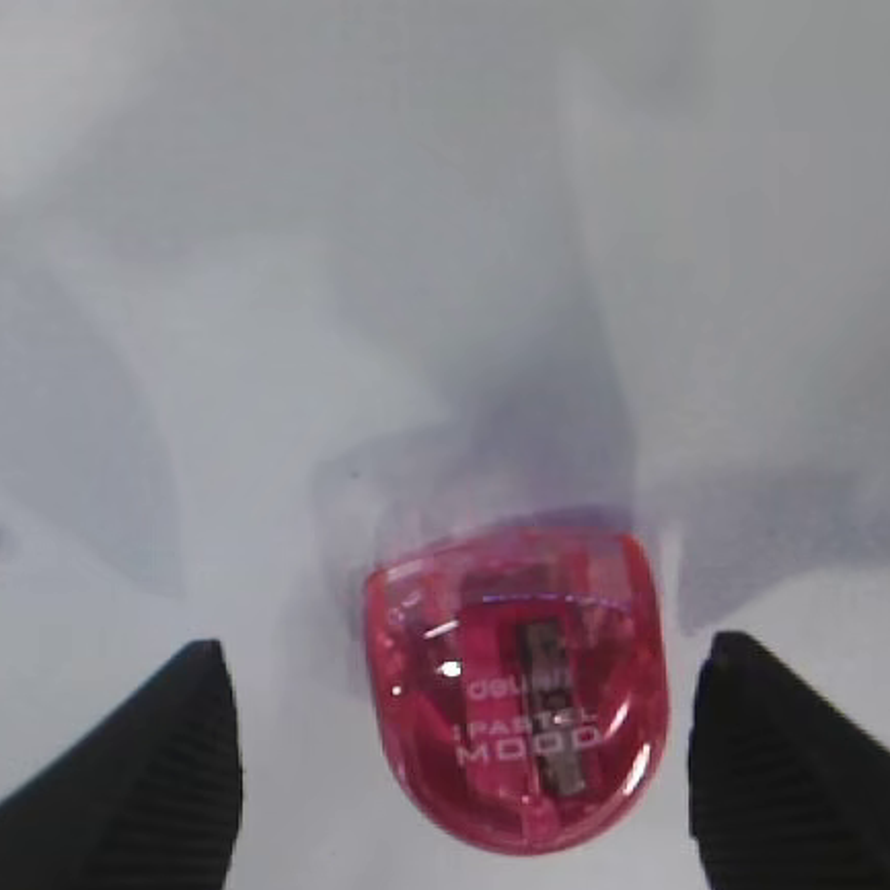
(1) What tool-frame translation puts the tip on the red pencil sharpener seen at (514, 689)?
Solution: Right by 0.6 cm, down by 0.3 cm, back by 0.1 cm.
